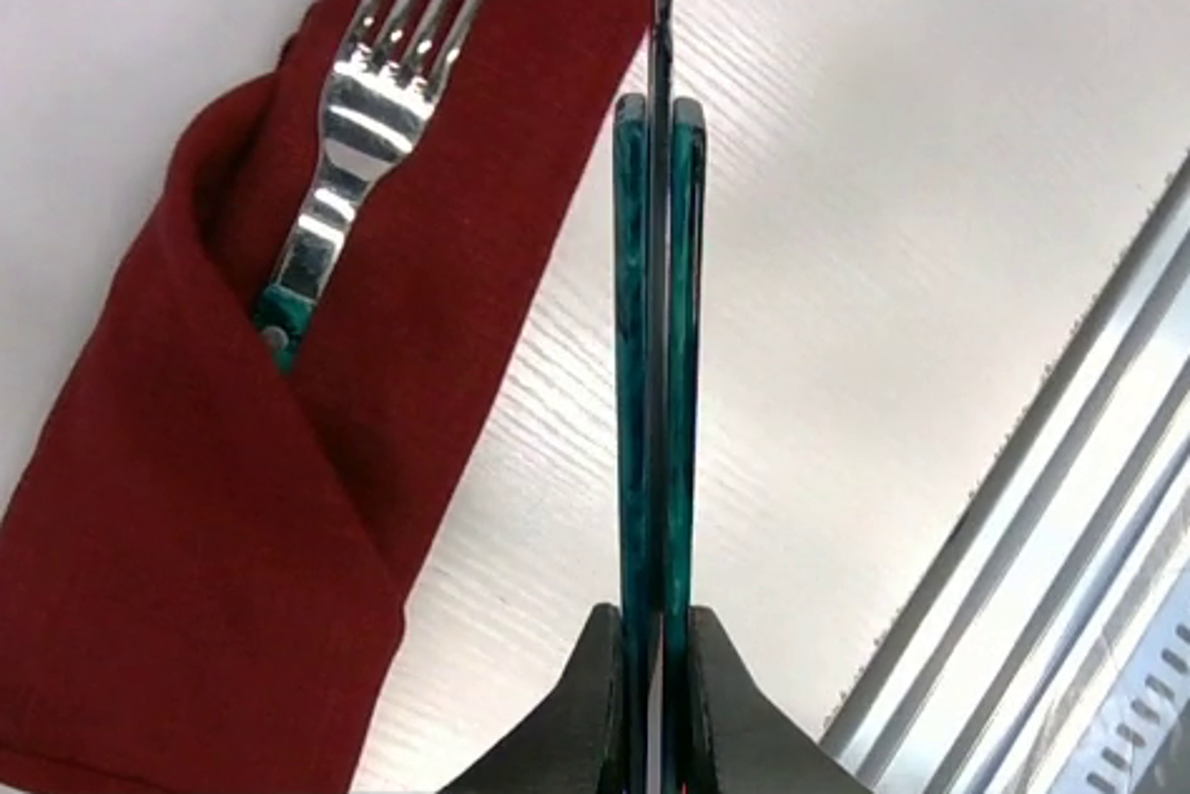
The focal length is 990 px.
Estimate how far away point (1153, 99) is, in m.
0.336
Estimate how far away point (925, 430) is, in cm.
32.8
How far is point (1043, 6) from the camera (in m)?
0.316
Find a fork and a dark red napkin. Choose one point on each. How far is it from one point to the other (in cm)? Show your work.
Fork: at (385, 89), depth ≈ 23.2 cm
Dark red napkin: at (179, 624), depth ≈ 23.6 cm
Difference in the image plane ≈ 13.7 cm
Depth difference = 23.6 - 23.2 = 0.4 cm
Total distance = sqrt(difference in the image plane^2 + depth difference^2) = sqrt(13.7^2 + 0.4^2) = 13.7 cm
